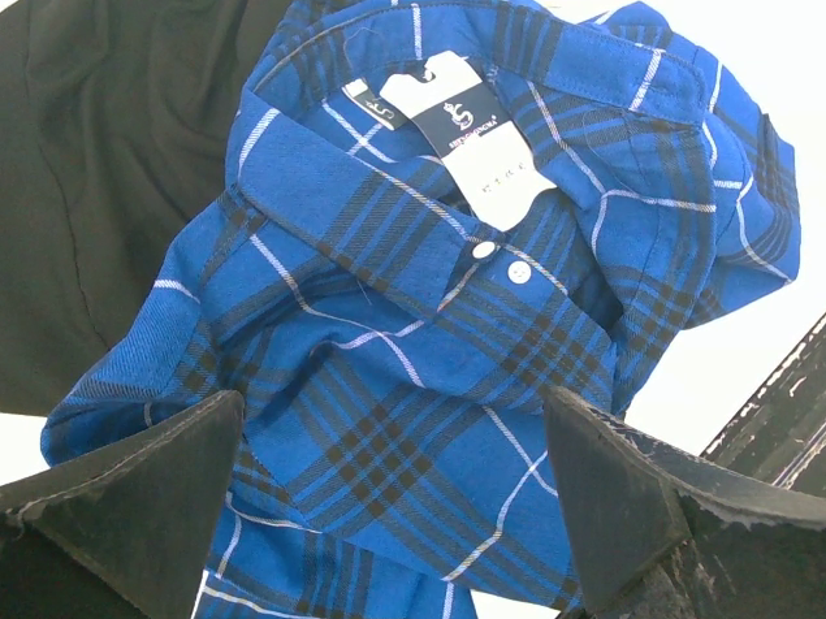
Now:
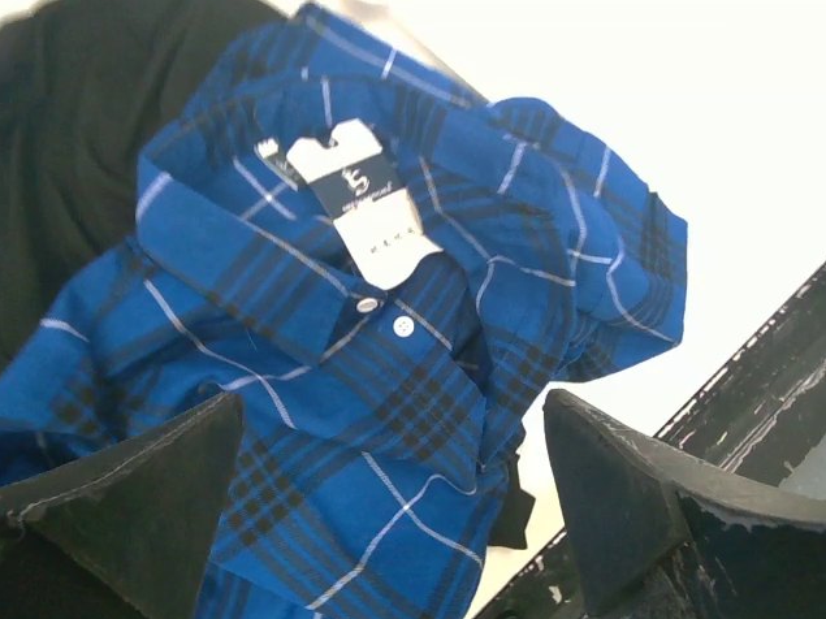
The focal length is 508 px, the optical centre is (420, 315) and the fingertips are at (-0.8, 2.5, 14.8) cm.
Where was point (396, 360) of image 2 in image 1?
[514, 310]
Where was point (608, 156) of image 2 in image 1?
[720, 73]
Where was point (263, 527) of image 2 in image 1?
[391, 496]
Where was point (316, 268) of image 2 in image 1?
[435, 209]
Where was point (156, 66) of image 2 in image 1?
[228, 11]
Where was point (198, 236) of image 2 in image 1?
[307, 178]
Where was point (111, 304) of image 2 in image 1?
[218, 263]
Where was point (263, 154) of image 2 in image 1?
[353, 94]
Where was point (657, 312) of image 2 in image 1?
[778, 245]
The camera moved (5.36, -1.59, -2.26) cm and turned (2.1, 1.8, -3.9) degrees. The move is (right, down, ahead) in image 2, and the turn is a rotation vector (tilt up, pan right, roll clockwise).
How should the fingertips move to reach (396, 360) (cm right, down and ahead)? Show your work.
Same point in image 1: (514, 310)
Lens distortion: small
Without the rotation = (514, 310) rotated by (-2.1, -1.8, 3.9) degrees = (497, 334)
Disparity in x = 497 − 396 = 101 px
Pixels from centre = 497 − 420 = 77 px
Depth = (focal length × move right − pixels from centre × move ahead) / disparity = (508 × 5.36 − 77 × (-2.26)) / 101 = (2722.88 − (-174.02)) / 101 = 2896.9 / 101 = 28.7 cm
Right of the camera = (x − centre x) × depth / focal length = (396 − 420) × 28.7 / 508 = -1.4 cm
Down from the camera = (y − centre y) × depth / focal length = (360 − 315) × 28.7 / 508 = 2.5 cm
From the fingertips = (right, down, depth) − fingertips = (-1.4, 2.5, 28.7) − (-0.8, 2.5, 14.8) = (-0.6, 0.0, 13.9) cm
Between the fingers? no
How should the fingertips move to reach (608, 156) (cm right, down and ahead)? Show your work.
Same point in image 1: (720, 73)
Lens distortion: small
Without the rotation = (720, 73) rotated by (-2.1, -1.8, 3.9) degrees = (709, 119)
Disparity in x = 709 − 608 = 101 px
Pixels from centre = 709 − 420 = 289 px
Depth = (focal length × move right − pixels from centre × move ahead) / disparity = (508 × 5.36 − 289 × (-2.26)) / 101 = (2722.88 − (-653.14)) / 101 = 3376.02 / 101 = 33.4 cm
Right of the camera = (x − centre x) × depth / focal length = (608 − 420) × 33.4 / 508 = 12.4 cm
Down from the camera = (y − centre y) × depth / focal length = (156 − 315) × 33.4 / 508 = -10.5 cm
From the fingertips = (right, down, depth) − fingertips = (12.4, -10.5, 33.4) − (-0.8, 2.5, 14.8) = (13.2, -13.0, 18.6) cm
Between the fingers? no
